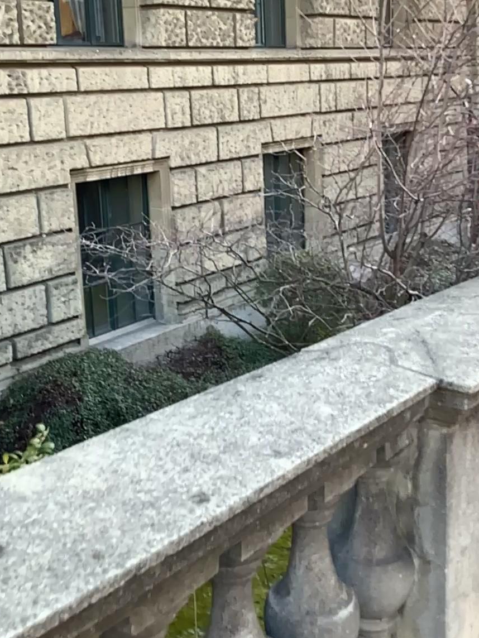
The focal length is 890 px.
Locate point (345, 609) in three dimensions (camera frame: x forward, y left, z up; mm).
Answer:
(1993, -234, -630)

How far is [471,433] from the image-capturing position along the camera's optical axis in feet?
6.82

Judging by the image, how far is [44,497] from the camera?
4.20 feet

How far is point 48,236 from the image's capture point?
427 centimetres

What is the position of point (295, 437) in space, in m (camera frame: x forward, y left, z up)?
(1.50, -0.09, -0.20)

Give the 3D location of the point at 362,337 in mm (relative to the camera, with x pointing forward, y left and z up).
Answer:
(2063, -287, -43)

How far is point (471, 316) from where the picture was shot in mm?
2229

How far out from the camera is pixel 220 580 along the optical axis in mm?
1583

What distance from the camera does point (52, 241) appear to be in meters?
4.28

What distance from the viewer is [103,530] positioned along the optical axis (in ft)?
3.91

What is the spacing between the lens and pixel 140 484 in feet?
4.31

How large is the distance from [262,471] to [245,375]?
17.4 inches

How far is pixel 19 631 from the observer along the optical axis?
1.02 metres
